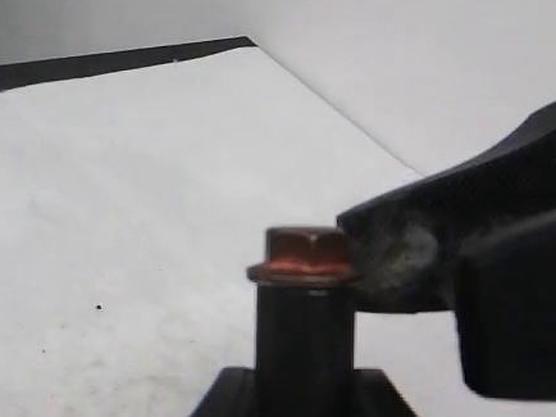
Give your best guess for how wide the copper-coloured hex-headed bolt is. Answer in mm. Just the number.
15
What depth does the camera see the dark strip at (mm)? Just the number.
606
